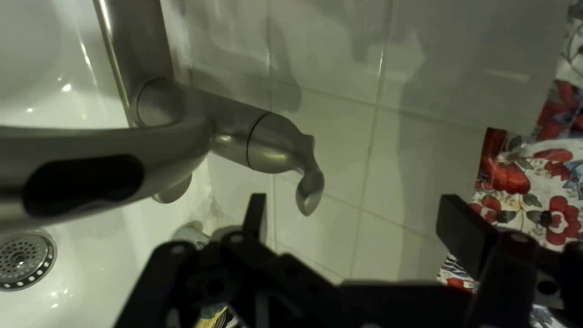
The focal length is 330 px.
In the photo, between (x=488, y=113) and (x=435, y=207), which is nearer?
(x=488, y=113)

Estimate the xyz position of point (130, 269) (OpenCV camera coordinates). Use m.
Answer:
(-0.212, 0.136, 0.435)

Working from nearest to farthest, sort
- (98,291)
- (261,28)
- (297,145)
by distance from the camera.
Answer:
(297,145), (261,28), (98,291)

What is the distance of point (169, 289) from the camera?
0.295ft

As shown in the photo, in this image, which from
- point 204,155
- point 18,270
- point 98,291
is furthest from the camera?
point 98,291

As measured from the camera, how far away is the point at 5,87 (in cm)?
27.2

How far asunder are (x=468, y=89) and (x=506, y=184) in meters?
0.084

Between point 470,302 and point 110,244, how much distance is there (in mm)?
460

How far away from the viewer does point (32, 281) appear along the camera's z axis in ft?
1.577

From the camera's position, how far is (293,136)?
265mm

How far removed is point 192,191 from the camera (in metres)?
0.450

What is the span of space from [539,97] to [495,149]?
0.065 meters

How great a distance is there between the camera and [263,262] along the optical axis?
0.315 ft

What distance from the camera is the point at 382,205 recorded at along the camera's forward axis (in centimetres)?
31.8

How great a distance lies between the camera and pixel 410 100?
26.0 centimetres

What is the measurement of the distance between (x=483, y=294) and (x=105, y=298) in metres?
0.566

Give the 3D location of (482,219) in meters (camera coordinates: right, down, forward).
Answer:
(0.074, 0.021, 0.130)

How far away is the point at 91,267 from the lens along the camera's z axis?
50.3cm

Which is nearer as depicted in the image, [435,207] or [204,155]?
[204,155]

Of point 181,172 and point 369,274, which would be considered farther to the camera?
point 369,274

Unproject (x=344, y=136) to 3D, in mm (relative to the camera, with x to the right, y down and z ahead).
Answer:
(48, -26, 309)

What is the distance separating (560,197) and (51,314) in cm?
65.0

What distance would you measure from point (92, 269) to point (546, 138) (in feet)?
1.889
